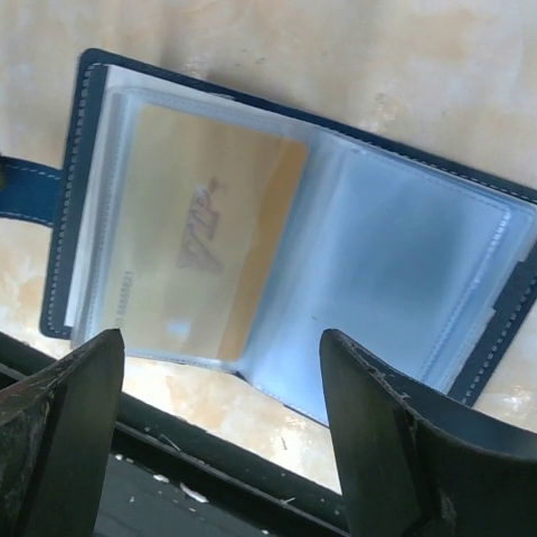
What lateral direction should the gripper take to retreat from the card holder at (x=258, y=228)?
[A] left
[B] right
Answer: A
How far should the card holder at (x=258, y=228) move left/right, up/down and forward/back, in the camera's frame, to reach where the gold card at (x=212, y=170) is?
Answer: 1.5 cm left, 1.8 cm up, 0.9 cm back
